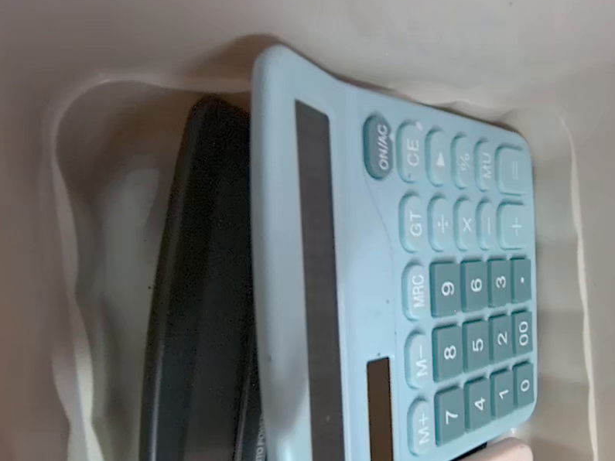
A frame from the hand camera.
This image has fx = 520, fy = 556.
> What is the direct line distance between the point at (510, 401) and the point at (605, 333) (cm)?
5
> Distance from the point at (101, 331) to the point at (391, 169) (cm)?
11
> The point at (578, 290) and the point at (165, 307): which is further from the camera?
point at (578, 290)
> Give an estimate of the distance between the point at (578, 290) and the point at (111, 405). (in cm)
19
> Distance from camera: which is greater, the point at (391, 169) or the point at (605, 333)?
point at (605, 333)
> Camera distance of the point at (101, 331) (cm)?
19
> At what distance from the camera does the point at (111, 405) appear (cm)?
19
